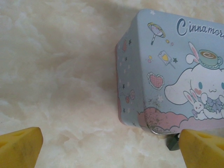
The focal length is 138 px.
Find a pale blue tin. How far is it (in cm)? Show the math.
Position in the image: (175, 69)
Edge pixels: (170, 14), (170, 134)
Size in the image = 134 - 14 = 120 px
Actual size ~ 12.9 cm
Depth = focal length * actual size / size in the image = 138 * 12.9 / 120 = 14.8 cm
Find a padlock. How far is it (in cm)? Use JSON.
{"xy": [173, 143], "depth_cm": 19.1}
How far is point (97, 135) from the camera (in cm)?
17.9
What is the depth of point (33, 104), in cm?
16.4
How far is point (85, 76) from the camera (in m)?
0.19
